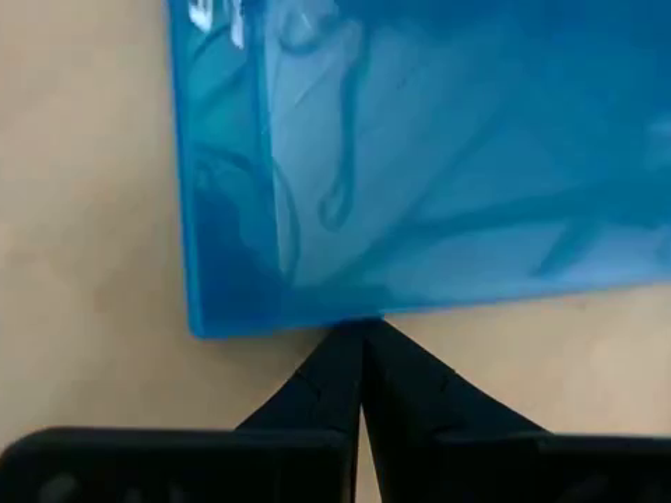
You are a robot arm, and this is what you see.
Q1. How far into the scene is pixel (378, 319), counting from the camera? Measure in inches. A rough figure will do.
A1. 4

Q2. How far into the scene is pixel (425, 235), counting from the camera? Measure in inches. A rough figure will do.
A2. 5

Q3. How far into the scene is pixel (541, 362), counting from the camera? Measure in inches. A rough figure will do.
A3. 5

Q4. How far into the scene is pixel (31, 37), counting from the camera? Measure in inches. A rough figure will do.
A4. 3

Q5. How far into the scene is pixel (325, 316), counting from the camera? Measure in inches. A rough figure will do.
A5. 4

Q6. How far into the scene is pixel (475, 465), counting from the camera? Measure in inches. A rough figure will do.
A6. 2

